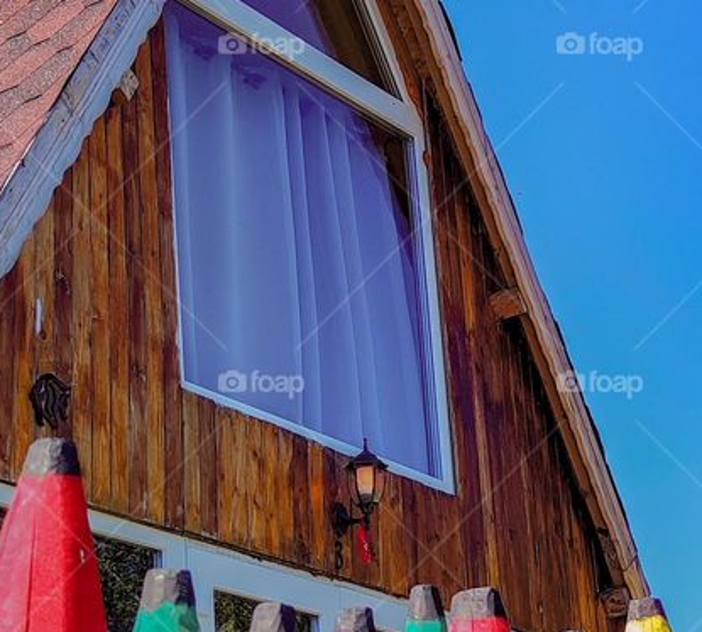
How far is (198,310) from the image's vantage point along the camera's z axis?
7.14m

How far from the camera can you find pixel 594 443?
931 centimetres

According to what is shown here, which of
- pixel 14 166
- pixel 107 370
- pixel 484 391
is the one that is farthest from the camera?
pixel 484 391

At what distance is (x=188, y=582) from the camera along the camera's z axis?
9.80 ft

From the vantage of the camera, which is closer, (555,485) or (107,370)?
(107,370)

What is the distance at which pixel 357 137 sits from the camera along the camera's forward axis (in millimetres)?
8519

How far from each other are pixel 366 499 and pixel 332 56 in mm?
2152

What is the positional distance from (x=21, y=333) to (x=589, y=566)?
13.7ft

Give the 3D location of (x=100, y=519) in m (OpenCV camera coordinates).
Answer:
(-0.83, 0.68, 6.23)

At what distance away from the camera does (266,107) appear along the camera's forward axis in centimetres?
792

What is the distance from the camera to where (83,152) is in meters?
6.69

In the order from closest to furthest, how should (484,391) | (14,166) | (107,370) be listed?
(14,166) → (107,370) → (484,391)

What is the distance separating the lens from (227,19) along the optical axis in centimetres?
763

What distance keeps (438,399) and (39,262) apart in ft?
8.60

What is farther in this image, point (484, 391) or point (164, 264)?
point (484, 391)

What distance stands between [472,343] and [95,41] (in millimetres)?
3433

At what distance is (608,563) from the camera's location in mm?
9486

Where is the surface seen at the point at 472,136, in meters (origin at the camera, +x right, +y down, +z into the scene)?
(0.57, -0.84, 8.84)

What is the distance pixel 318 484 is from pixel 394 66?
2273mm

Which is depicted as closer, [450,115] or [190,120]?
[190,120]

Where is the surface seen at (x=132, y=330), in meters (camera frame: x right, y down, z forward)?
(-0.78, 0.05, 6.68)

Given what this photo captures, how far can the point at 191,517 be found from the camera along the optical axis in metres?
6.66

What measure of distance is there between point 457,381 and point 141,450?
2439mm
